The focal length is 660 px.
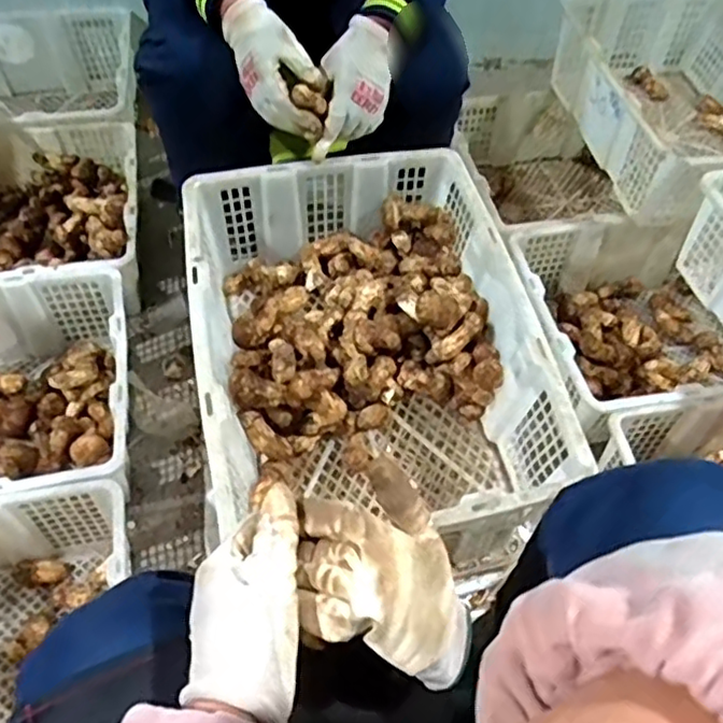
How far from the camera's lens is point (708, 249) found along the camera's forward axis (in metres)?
0.996

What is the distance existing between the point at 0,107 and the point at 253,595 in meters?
1.478

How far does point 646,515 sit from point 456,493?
301 mm

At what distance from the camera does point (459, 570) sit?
2.980ft

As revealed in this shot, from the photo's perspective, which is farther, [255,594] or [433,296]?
[433,296]

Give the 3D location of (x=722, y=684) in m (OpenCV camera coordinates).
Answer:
(0.084, 0.075, 0.154)

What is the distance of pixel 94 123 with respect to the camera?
3.982 feet

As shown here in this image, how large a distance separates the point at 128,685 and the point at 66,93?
56.72 inches

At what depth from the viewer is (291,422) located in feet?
2.497

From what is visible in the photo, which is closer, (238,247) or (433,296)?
(433,296)

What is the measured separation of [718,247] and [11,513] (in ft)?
3.386

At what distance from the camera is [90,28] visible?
4.593ft

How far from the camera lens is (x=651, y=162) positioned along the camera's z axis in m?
1.049

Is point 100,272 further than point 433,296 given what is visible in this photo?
Yes

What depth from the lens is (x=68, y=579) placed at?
911mm

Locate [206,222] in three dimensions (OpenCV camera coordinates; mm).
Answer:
(-198, -177, 843)

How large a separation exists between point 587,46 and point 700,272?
1.555 feet

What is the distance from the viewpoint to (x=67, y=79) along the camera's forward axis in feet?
4.790

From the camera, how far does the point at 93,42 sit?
55.82 inches

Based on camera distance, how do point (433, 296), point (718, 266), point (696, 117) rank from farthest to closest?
point (696, 117)
point (718, 266)
point (433, 296)

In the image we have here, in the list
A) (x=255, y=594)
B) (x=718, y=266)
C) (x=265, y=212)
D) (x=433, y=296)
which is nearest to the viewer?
(x=255, y=594)

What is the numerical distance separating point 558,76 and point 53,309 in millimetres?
1063

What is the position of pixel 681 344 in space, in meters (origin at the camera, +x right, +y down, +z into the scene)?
(0.583, -0.030, 1.206)
